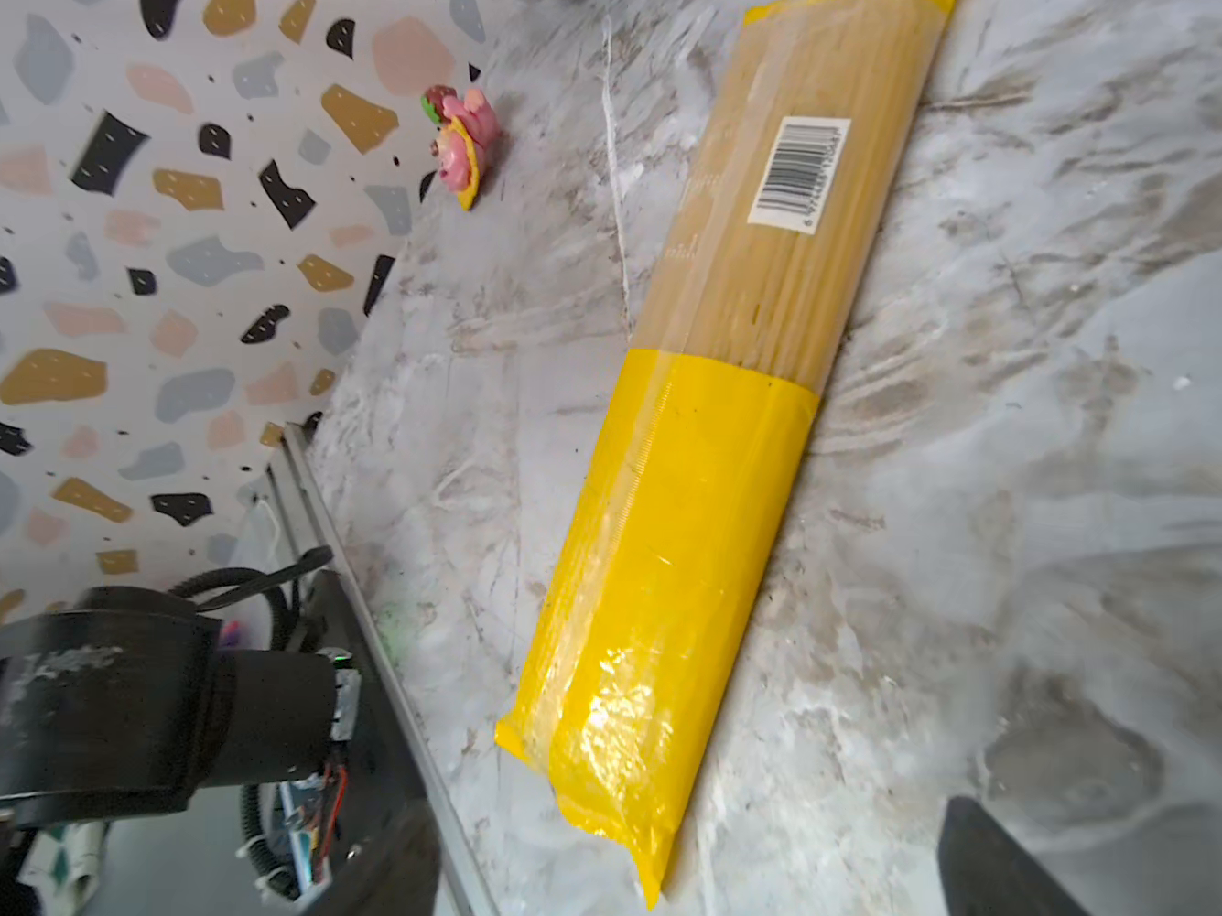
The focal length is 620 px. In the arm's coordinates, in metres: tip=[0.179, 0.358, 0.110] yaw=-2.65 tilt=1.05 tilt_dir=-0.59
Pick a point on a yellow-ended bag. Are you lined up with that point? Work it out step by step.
Yellow-ended bag: at (712, 411)
Spot straight below the gripper: (908, 802)
Gap right in the image ≈ -0.038 m
Gap up in the image ≈ 0.110 m
Image right, in the arm's axes = (cos(yaw), sin(yaw)) = (cos(-2.65), sin(-2.65)) = (-0.882, -0.472)
Image up, in the arm's axes = (-sin(yaw), cos(yaw)) = (0.472, -0.882)
Move = gap right × image right + gap up × image up = -0.038 × (-0.882, -0.472) + 0.110 × (0.472, -0.882) = (0.085, -0.079) m
New position = tip + move = (0.179, 0.358) + (0.085, -0.079) = (0.264, 0.279) m
Distance to move = √(0.085² + (-0.079)²) = 0.116 m
Lined up (within 0.02 m)? 0.116 ≥ 0.02, so no
